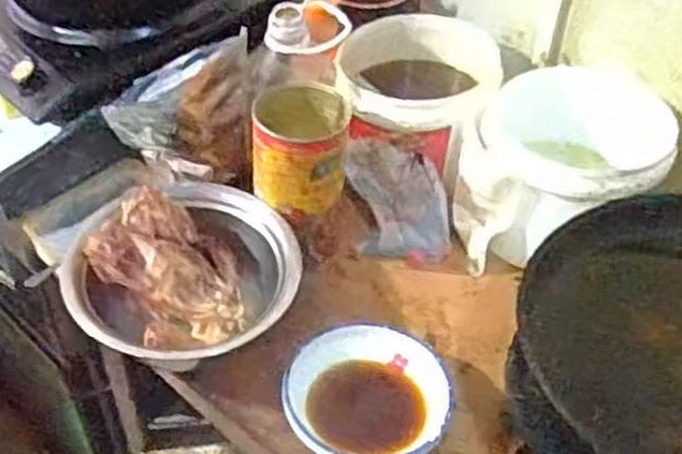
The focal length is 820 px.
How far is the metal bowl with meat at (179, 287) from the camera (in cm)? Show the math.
Edges: (56, 275), (302, 275)
Actual size ≈ 26.3 cm
Apparent size = 302 - 56 = 246 px
Distance = focal length × actual size / apparent size = 820 × 26.3 / 246 = 87.7 cm
